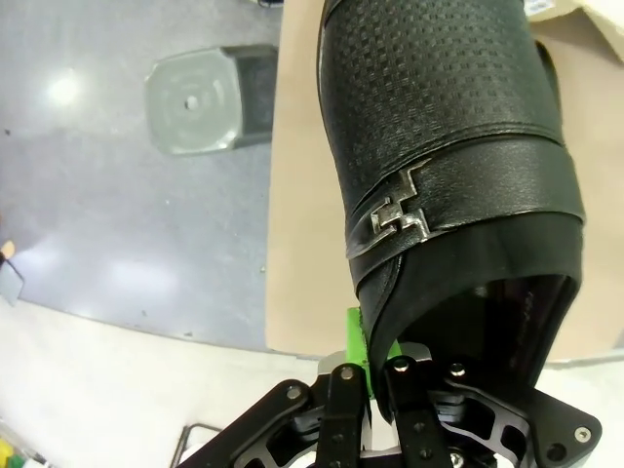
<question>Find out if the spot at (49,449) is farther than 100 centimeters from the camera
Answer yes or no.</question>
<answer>Yes.</answer>
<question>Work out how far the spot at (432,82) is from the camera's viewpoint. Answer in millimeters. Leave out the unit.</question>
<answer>99</answer>
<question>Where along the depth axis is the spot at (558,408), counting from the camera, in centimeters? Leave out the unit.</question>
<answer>7.3</answer>
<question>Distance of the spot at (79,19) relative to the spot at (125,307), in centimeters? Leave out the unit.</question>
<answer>140.7</answer>
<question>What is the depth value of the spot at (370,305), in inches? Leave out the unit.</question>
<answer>4.5</answer>
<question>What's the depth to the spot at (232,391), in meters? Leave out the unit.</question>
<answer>1.813</answer>
